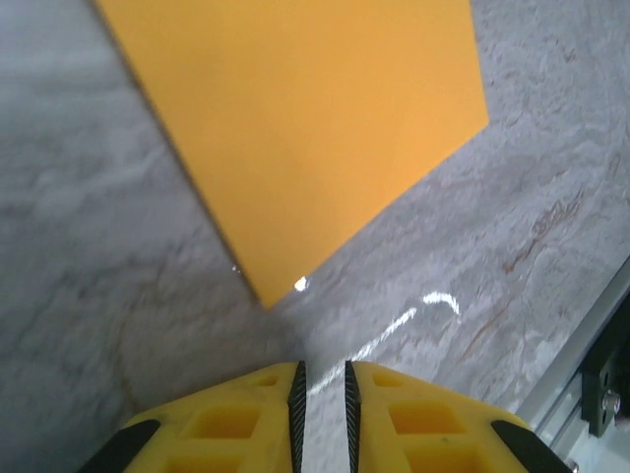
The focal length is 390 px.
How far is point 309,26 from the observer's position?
81mm

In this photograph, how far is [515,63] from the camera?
132 millimetres

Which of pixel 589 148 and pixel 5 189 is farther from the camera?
pixel 589 148

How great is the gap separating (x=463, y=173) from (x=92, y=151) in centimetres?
10.4

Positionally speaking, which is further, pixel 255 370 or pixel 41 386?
pixel 255 370

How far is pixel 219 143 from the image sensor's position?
73 millimetres

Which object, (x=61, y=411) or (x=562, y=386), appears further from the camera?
(x=562, y=386)

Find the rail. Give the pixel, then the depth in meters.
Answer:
(591, 366), 0.242 meters

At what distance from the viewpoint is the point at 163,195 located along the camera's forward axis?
0.069 metres

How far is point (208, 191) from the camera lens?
0.074 metres

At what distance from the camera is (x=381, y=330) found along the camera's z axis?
113 mm

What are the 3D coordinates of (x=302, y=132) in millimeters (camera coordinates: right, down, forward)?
(-4, -23, 84)

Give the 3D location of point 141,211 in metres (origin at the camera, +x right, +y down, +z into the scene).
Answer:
(-0.031, -0.004, 0.067)

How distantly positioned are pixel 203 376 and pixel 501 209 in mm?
118

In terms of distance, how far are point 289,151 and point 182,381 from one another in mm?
52

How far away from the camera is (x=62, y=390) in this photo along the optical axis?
6.4cm

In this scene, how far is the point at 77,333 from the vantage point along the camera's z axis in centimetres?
6.4

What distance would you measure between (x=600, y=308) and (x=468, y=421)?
240mm
